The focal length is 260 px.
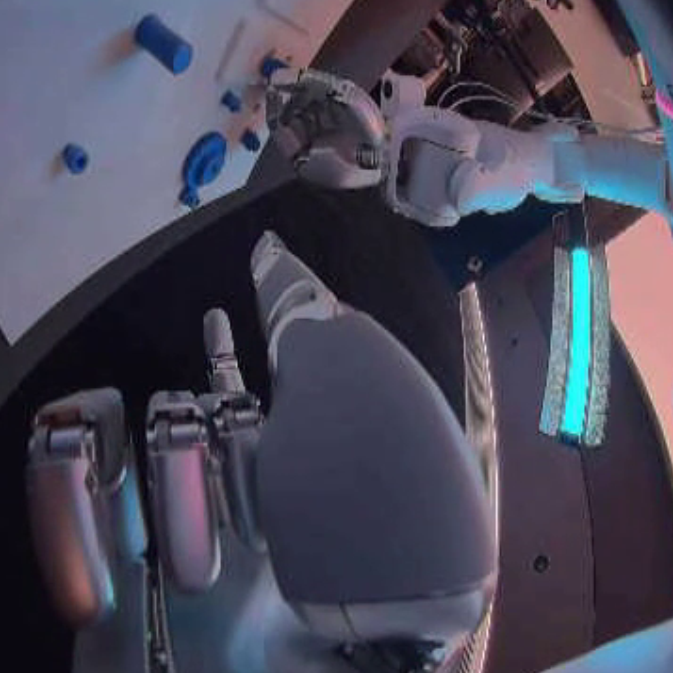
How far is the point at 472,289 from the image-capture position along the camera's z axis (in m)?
2.622

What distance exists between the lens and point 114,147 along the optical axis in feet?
0.392

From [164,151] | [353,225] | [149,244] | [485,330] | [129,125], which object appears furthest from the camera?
[485,330]

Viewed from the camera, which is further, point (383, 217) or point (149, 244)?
point (383, 217)

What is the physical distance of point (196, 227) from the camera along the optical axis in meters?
0.370

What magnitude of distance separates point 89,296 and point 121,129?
185 millimetres

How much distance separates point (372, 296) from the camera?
1.405 meters

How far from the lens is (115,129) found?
0.110 meters

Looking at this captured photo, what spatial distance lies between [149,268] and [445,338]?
207.7 cm

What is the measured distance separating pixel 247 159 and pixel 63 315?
0.308 meters

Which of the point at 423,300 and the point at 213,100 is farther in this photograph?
the point at 423,300

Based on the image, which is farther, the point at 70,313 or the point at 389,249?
the point at 389,249

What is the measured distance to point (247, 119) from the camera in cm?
26.3

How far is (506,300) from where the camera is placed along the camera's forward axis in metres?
2.231

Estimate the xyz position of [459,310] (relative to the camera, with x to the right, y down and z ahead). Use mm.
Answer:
(1300, -238, 2579)

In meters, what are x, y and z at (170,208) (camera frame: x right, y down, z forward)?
(-0.190, -0.129, 0.248)

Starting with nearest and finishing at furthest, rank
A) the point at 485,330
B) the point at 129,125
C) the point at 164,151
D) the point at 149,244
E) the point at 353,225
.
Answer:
the point at 129,125 → the point at 164,151 → the point at 149,244 → the point at 353,225 → the point at 485,330

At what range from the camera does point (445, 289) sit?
2468 mm

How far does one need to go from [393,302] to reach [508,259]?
1.902 meters

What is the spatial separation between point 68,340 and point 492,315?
9.132 ft

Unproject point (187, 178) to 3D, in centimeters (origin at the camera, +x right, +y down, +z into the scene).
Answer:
(-15.2, -14.2, 22.5)

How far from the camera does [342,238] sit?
141.7 cm

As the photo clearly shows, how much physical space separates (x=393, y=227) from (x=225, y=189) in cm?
186.4
